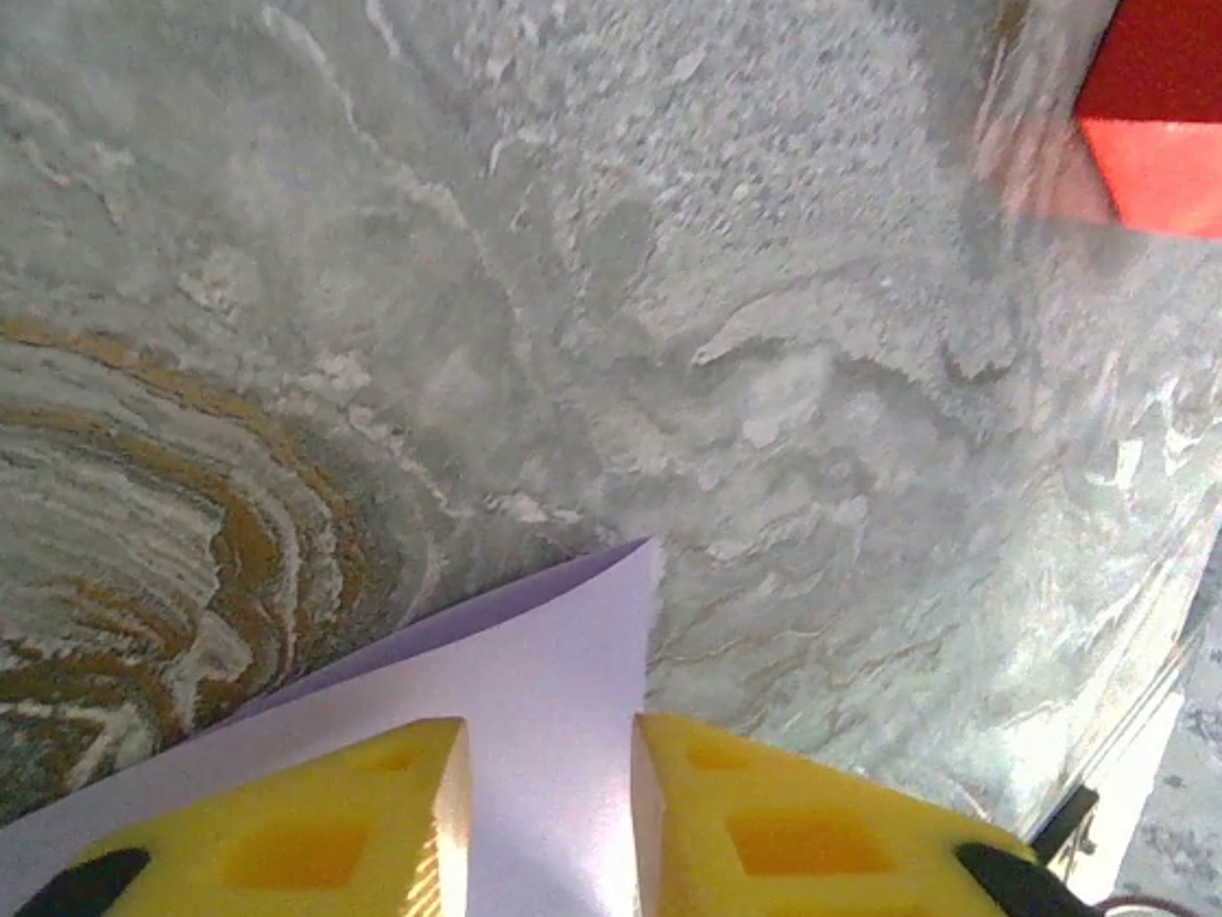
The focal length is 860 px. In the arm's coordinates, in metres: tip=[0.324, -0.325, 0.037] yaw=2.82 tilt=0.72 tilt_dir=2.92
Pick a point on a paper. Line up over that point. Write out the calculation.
Paper: at (546, 684)
Where the gripper would land: (434, 670)
Gap right in the picture ≈ 0.020 m
Gap up in the picture ≈ -0.011 m
Picture right, in the arm's axes = (cos(yaw), sin(yaw)) = (cos(2.82), sin(2.82)) = (-0.949, 0.316)
Picture up, in the arm's axes = (-sin(yaw), cos(yaw)) = (-0.316, -0.949)
Move = gap right × picture right + gap up × picture up = 0.020 × (-0.949, 0.316) + (-0.011) × (-0.316, -0.949) = (-0.016, 0.017) m
New position = tip + move = (0.324, -0.325) + (-0.016, 0.017) = (0.308, -0.308) m
Distance to move = √((-0.016)² + 0.017²) = 0.023 m
Already lined up (within 0.02 m)? 0.023 ≥ 0.02, so no
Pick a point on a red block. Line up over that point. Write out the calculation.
Red block: at (1151, 94)
Where the gripper would land: (434, 670)
Gap right in the picture ≈ 0.168 m
Gap up in the picture ≈ 0.066 m
Picture right, in the arm's axes = (cos(yaw), sin(yaw)) = (cos(2.82), sin(2.82)) = (-0.949, 0.316)
Picture up, in the arm's axes = (-sin(yaw), cos(yaw)) = (-0.316, -0.949)
Move = gap right × picture right + gap up × picture up = 0.168 × (-0.949, 0.316) + 0.066 × (-0.316, -0.949) = (-0.180, -0.010) m
New position = tip + move = (0.324, -0.325) + (-0.180, -0.010) = (0.144, -0.335) m
Distance to move = √((-0.180)² + (-0.010)²) = 0.180 m
Already lined up (within 0.02 m)? 0.180 ≥ 0.02, so no
